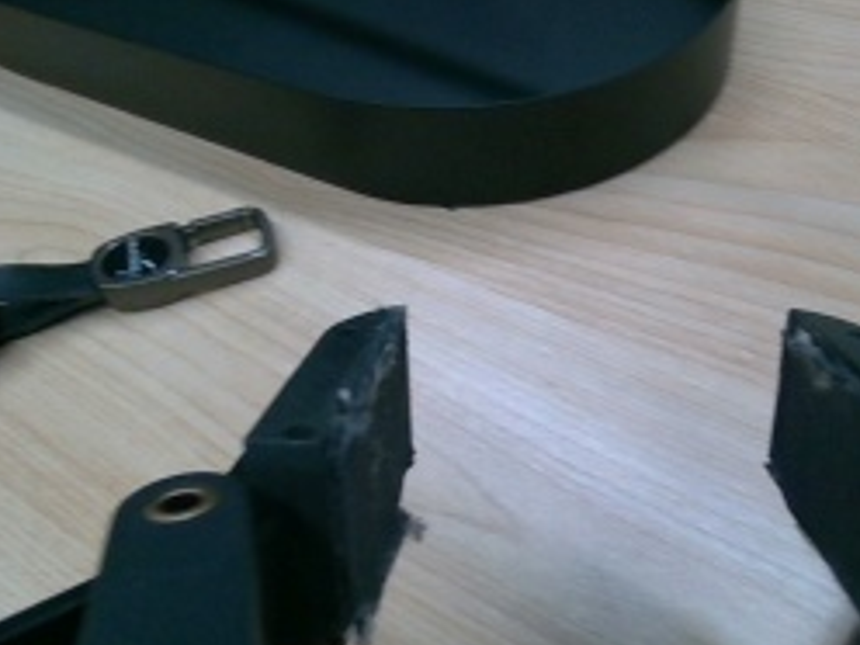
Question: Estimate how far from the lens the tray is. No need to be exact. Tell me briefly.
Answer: Somewhere near 234 mm.

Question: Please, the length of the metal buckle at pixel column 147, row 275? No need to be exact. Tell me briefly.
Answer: Looks like 41 mm.

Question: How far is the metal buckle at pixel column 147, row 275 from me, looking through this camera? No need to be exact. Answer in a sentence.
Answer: Its depth is about 175 mm.

